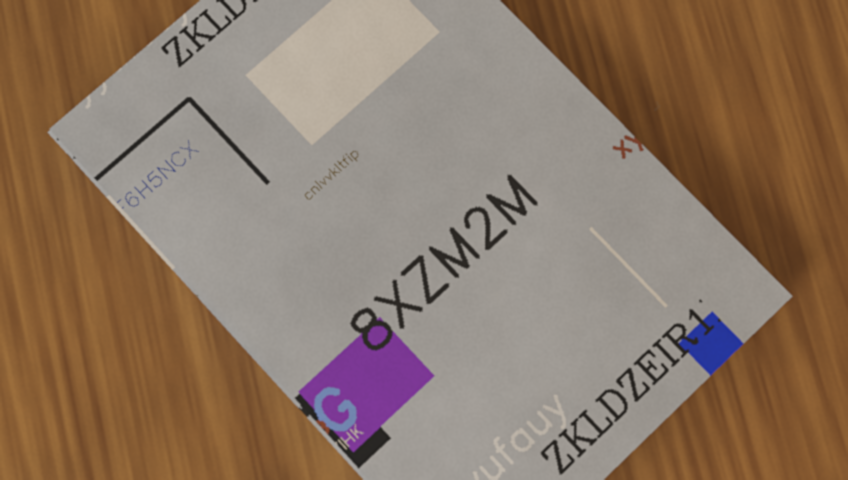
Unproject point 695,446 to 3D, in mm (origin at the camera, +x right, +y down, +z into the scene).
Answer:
(78, 59, 389)

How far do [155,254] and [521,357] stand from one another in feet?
0.365

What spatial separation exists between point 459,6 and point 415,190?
57 millimetres

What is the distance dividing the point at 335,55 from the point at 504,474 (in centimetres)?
12.9

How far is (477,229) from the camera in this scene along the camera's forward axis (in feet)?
1.261

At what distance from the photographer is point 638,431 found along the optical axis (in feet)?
1.227

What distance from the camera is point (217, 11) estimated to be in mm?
396

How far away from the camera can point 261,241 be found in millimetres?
383

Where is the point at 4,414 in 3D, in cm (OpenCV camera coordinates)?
(-12.0, 5.0, 38.8)

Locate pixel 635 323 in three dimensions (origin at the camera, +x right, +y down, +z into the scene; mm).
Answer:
(59, 23, 380)

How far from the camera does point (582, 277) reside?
15.04 inches

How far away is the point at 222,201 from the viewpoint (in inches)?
15.15

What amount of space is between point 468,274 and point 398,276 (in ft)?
0.065

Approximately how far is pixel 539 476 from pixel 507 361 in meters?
0.033

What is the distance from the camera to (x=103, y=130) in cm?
38.8

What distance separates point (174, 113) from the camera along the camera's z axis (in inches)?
15.34

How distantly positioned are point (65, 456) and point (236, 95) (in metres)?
0.114

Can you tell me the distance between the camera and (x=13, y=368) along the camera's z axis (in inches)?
15.36
